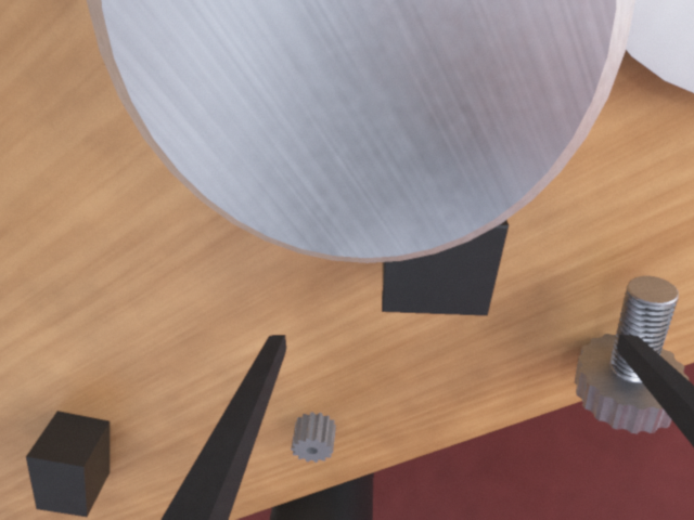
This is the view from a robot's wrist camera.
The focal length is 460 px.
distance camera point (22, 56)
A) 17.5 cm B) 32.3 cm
A) 17.5 cm
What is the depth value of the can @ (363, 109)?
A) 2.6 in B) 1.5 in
A) 2.6 in
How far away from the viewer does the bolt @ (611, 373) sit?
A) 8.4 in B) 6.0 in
A) 8.4 in
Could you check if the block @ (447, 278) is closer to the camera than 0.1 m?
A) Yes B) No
B) No
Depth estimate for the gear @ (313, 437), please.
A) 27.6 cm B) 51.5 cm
A) 27.6 cm
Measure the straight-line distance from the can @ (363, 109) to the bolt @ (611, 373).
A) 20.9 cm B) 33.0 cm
A) 20.9 cm
